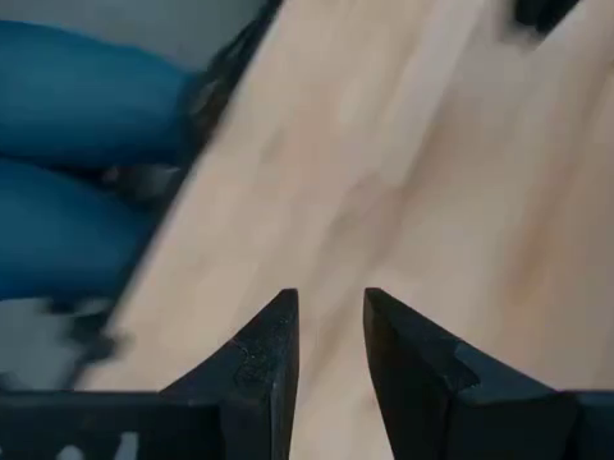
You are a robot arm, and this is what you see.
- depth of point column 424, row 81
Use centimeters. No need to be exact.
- 43 cm
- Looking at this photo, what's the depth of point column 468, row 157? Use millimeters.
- 413 mm
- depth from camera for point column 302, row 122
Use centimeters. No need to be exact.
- 43 cm
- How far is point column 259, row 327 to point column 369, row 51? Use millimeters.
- 422 mm
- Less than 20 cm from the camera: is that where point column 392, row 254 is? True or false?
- False
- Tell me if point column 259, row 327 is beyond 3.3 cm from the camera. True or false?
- True
